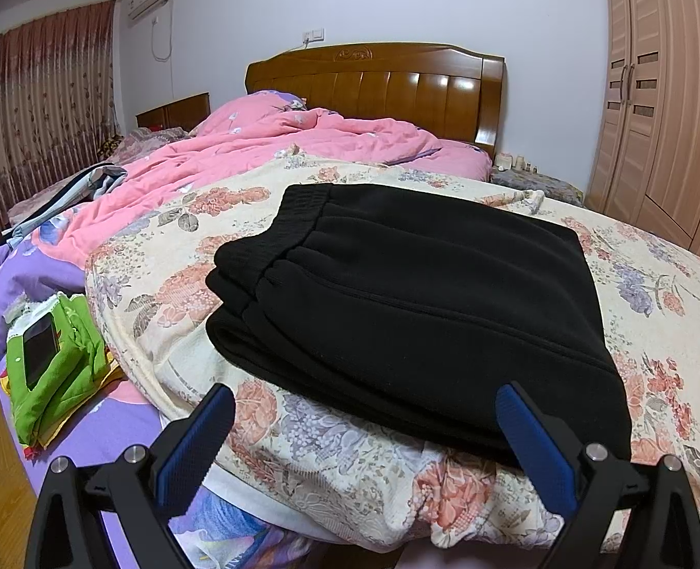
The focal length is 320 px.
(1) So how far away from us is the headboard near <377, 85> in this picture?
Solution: Around 62.1 in
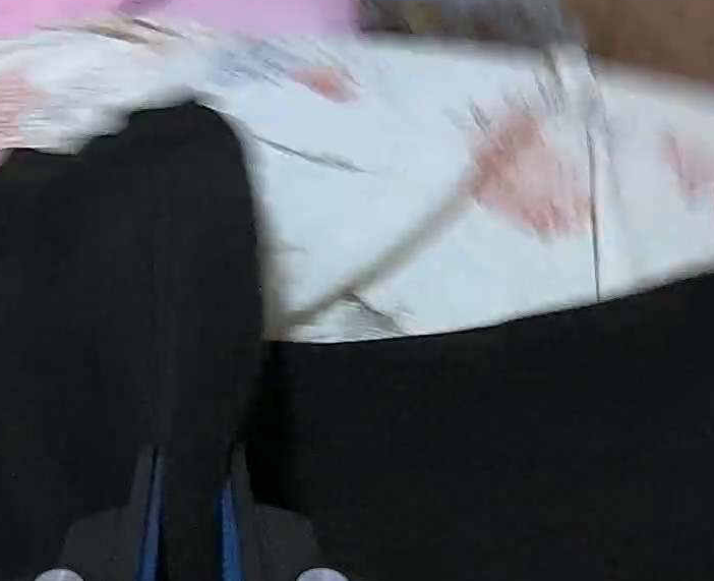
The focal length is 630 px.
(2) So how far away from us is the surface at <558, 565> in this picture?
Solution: Around 6.4 in
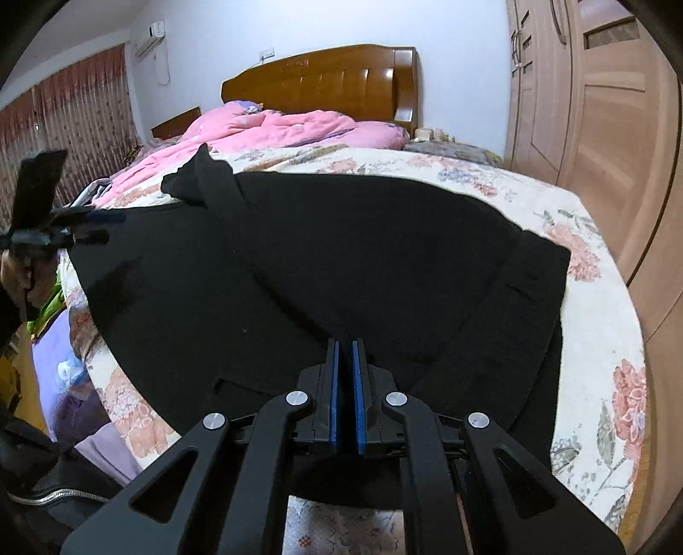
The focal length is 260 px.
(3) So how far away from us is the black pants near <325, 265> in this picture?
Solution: Around 7.8 in
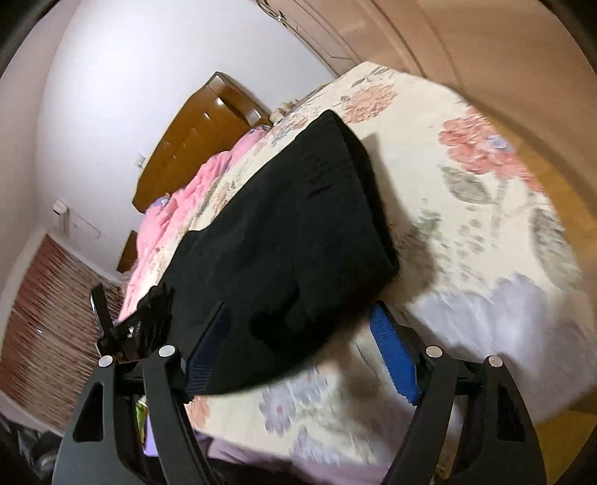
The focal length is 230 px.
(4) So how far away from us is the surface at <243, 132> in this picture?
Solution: Around 60.3 in
